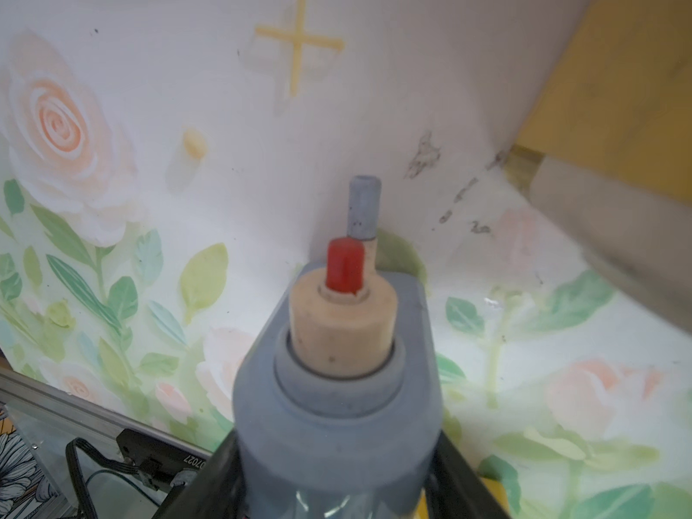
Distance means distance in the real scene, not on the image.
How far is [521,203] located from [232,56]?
118mm

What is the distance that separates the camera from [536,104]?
0.311ft

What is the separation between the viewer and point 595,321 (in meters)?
0.118

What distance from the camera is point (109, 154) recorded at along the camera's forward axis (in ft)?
0.465

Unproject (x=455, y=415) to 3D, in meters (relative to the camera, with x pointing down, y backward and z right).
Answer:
(0.078, -0.155, 0.058)

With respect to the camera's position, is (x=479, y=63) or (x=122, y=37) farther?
(x=122, y=37)

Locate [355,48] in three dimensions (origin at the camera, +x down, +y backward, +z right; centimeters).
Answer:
(-6.6, -10.0, 0.3)

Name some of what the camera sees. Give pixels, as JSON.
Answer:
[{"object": "light blue pencil sharpener", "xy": [334, 405]}]

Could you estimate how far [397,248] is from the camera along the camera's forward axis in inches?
4.91

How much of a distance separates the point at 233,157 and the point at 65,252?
148 mm

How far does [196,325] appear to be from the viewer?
17.8 cm

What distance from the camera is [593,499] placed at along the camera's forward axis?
0.511 feet

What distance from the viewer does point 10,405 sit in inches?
12.49

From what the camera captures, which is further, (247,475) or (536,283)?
(536,283)

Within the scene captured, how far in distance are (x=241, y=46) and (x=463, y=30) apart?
3.01 inches

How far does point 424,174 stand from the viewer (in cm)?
11.1

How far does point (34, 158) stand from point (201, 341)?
0.430ft
